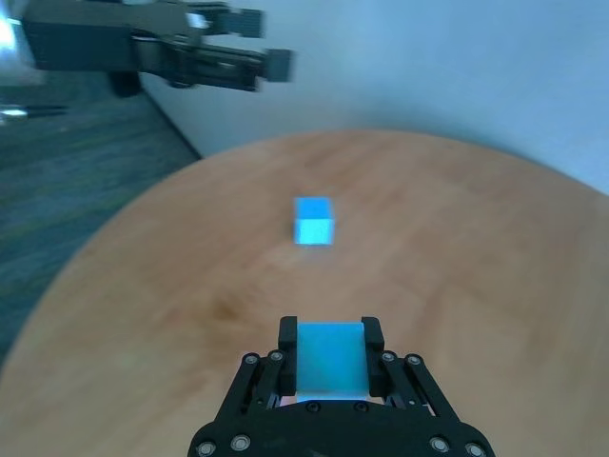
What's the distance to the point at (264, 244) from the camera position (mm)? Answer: It's 337 mm away.
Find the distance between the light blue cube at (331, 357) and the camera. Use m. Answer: Approximately 0.148 m.
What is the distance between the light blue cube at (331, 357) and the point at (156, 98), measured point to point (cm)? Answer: It's about 215.9 cm.
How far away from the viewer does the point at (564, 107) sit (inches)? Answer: Roughly 16.5 in.
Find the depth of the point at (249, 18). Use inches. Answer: Estimated at 11.4 in.
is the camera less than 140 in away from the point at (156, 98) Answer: yes
